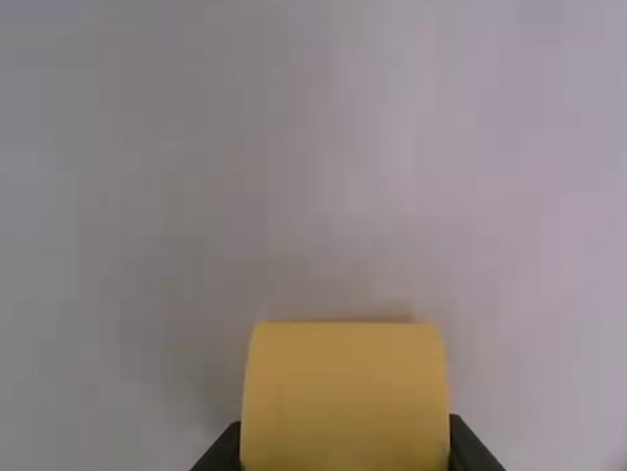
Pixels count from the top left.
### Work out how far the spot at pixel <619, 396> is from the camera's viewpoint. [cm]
10.7

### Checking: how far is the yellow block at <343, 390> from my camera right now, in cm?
7.7

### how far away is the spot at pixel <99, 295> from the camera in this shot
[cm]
8.7

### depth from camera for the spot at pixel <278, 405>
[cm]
7.6

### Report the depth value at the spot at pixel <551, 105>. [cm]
8.7

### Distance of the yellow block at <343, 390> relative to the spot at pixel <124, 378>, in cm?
4.1

